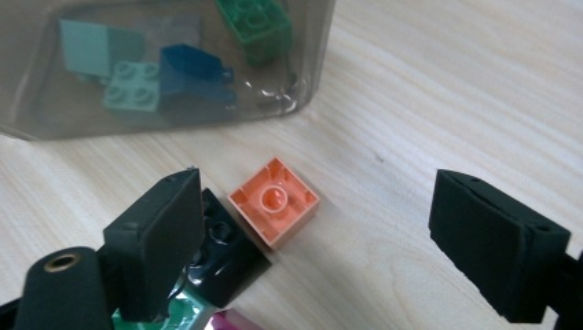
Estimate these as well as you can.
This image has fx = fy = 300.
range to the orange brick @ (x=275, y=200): 14.8 cm.
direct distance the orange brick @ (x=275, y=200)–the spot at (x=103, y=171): 10.9 cm.
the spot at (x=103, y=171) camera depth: 17.7 cm.
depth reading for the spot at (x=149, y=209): 7.0 cm.
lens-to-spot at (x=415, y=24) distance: 20.9 cm.
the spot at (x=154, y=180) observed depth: 17.3 cm.
